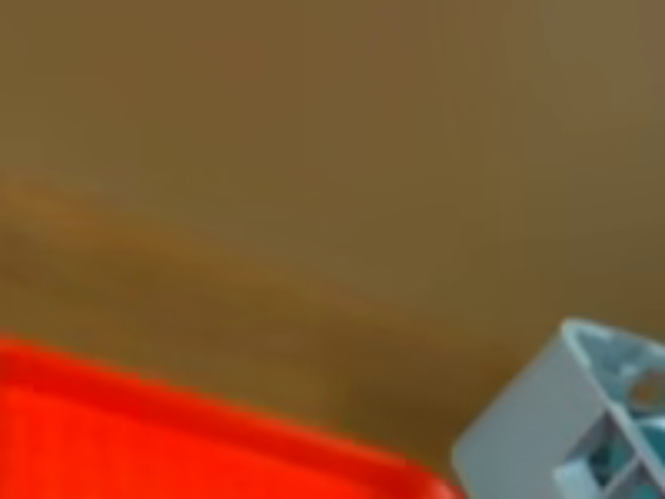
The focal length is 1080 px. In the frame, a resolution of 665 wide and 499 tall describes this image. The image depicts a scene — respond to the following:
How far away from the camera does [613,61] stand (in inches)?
26.55

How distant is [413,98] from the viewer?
0.657 meters

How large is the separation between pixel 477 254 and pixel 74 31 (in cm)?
30.7

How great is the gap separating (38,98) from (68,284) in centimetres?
11.1

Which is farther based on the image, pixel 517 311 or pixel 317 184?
pixel 517 311

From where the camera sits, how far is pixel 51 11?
0.572 metres

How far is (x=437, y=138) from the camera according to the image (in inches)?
26.66

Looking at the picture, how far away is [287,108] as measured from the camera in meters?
0.642

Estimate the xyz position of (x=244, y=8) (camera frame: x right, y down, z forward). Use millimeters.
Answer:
(-50, -135, 598)

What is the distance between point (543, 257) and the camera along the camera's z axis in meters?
0.753

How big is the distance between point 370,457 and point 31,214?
23.0cm

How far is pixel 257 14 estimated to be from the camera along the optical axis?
603mm

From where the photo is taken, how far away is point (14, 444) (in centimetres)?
46.0

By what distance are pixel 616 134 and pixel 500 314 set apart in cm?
14.7

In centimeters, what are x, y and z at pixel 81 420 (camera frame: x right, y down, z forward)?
(-11.6, 7.8, 49.4)

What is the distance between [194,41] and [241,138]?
7.0 cm

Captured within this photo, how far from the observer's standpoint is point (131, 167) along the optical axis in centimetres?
64.1

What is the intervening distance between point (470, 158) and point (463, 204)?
3.4 cm

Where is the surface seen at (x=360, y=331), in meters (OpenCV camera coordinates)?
(0.014, 0.049, 0.698)
